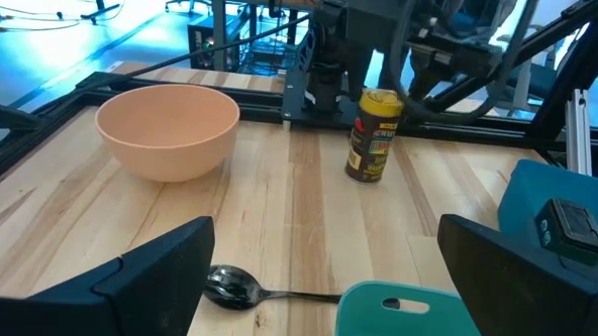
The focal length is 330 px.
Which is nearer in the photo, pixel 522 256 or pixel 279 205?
pixel 522 256

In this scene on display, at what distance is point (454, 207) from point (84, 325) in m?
0.41

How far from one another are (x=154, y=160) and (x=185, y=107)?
127 mm

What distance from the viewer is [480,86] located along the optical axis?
18.60 inches

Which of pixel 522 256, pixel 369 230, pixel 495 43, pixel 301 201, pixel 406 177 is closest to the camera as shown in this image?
pixel 522 256

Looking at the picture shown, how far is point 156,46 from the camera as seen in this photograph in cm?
315.3

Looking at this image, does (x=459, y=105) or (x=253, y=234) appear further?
(x=459, y=105)

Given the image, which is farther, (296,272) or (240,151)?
(240,151)

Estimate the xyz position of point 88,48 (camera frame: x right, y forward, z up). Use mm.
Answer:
(-1962, 3057, 1110)

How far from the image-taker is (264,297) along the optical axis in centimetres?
27.1

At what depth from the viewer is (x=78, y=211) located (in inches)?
12.94

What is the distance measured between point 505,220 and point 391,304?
0.19m

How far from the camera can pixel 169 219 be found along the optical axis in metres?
0.33

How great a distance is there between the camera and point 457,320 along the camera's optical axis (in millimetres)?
226

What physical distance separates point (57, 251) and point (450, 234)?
32.6cm

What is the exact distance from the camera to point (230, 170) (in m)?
0.41

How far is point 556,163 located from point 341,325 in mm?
484

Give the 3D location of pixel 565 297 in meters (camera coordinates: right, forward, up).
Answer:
(0.052, 0.062, -0.025)

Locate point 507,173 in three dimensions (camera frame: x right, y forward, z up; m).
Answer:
(0.302, 0.467, -0.007)

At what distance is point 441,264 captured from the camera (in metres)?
0.32

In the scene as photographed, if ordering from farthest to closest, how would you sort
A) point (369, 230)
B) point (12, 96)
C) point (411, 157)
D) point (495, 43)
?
point (12, 96) → point (411, 157) → point (369, 230) → point (495, 43)

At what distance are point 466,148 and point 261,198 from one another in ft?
1.12

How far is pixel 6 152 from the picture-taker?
0.37 meters
